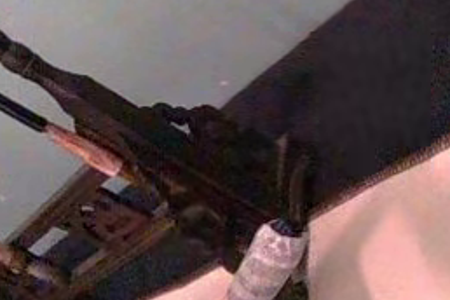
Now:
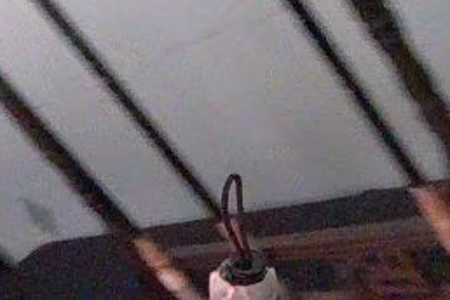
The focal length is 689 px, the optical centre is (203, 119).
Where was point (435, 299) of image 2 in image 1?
[152, 224]
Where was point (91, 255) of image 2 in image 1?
out of view
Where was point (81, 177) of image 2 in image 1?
out of view
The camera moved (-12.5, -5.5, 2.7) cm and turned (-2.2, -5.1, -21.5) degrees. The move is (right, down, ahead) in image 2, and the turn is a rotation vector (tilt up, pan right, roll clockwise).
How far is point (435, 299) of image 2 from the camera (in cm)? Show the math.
Same point in image 1: (152, 224)
Lens distortion: small
Corrected for the turn = (152, 224) rotated by (2.2, 5.1, 21.5) degrees = (182, 183)
Disparity in x = 182 − 435 = -253 px
Pixels from centre = 182 − 203 = -21 px
Depth = (focal length × move right − pixels from centre × move ahead) ÷ disparity = (689 × (-12.5) − (-21) × 2.7) ÷ (-253) = (-8612.5 − (-56.7)) ÷ (-253) = -8555.8 ÷ (-253) = 33.8 cm
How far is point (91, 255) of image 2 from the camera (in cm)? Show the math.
Same point in image 1: out of view, so can't triangulate
Depth by eye ≈ 83.0 cm
